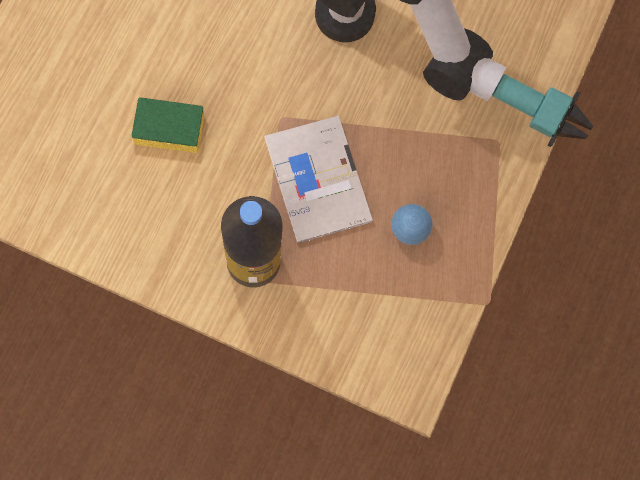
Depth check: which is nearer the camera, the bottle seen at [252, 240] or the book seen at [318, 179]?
The bottle sits closer.

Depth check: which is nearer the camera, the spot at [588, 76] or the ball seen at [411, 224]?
The ball seen at [411, 224] sits closer.

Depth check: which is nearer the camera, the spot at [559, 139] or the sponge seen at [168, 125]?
The sponge seen at [168, 125] sits closer.

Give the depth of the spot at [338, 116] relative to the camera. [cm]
Somewhere near 187 centimetres.

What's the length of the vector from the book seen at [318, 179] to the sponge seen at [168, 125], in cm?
The distance is about 26 centimetres.

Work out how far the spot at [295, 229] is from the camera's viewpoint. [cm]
It's about 182 centimetres away.

